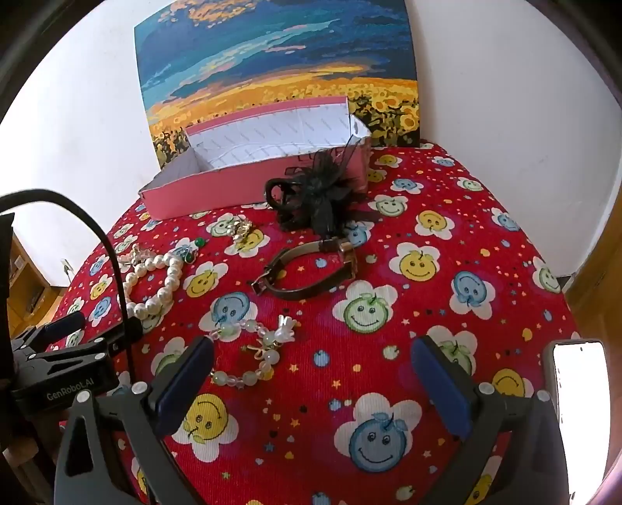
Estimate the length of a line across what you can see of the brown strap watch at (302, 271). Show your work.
Real size ≈ 7.1 cm
Edge pixels: (252, 282), (356, 260)
Apparent size = √((356 − 252)² + (282 − 260)²) = 106 px
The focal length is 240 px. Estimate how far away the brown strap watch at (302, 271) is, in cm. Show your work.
Distance = focal length × real size / apparent size = 240 × 7.1 / 106 = 16.1 cm
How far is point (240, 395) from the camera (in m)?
0.109
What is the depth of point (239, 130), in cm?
33.1
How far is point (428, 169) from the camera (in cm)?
26.5
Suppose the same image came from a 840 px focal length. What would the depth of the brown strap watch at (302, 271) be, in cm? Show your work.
Distance = focal length × real size / apparent size = 840 × 7.1 / 106 = 56.3 cm
